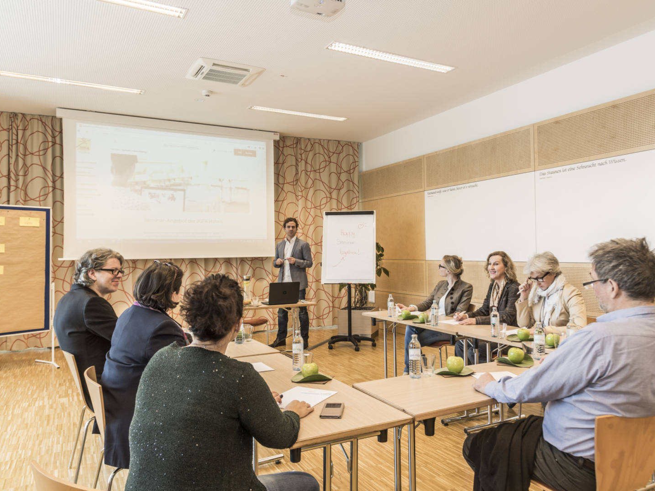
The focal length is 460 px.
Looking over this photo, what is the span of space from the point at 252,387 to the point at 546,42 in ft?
14.1

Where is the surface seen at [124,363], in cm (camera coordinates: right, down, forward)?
(-93, 54, 212)

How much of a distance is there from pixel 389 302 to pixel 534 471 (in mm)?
2709

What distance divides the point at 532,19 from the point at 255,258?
5.07 metres

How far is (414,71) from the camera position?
15.9 feet

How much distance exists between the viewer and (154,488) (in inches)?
49.5

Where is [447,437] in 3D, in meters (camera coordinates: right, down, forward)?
(0.86, 1.37, 3.25)

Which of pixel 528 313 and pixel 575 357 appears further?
pixel 528 313

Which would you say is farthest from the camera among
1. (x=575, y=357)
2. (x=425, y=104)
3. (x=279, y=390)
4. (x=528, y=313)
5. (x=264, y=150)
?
(x=264, y=150)

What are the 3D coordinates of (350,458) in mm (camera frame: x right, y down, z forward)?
(95, 859, 1850)

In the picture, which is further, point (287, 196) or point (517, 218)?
point (287, 196)

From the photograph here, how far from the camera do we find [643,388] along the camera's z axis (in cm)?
146

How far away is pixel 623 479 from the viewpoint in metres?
1.55

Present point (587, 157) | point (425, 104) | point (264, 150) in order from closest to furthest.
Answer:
point (587, 157), point (425, 104), point (264, 150)

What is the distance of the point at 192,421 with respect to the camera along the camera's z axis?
126 cm

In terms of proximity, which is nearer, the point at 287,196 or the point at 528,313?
the point at 528,313

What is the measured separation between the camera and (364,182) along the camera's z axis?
818 centimetres

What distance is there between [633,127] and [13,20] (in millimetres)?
5319

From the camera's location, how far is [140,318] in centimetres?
213

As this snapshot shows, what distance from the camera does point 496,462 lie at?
172 cm

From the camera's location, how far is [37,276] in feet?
18.0

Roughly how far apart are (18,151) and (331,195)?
14.9ft

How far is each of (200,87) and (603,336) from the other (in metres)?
4.90
